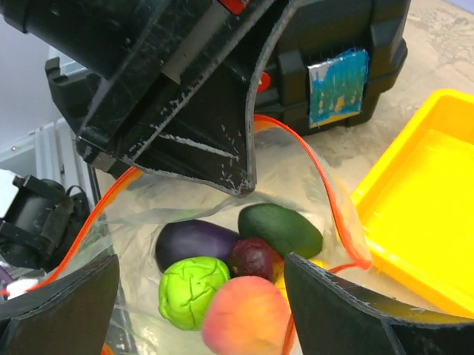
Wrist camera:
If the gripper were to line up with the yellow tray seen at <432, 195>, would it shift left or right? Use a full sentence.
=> To bring the tool in line with the yellow tray seen at <432, 195>, nudge it right.
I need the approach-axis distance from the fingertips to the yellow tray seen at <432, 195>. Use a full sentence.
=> In the gripper's forward direction, the gap from the tips to the yellow tray seen at <432, 195> measures 7.4 in.
